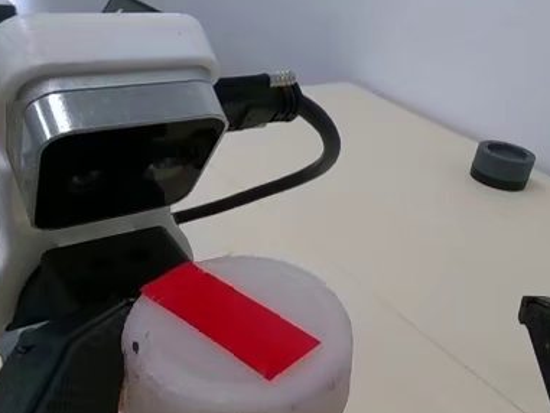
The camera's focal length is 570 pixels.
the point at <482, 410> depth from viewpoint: 32.4 centimetres
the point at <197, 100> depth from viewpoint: 11.9 centimetres
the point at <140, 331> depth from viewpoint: 9.5 centimetres
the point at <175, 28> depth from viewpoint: 12.1 centimetres
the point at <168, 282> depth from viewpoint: 10.4 centimetres
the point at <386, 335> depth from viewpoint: 37.4 centimetres
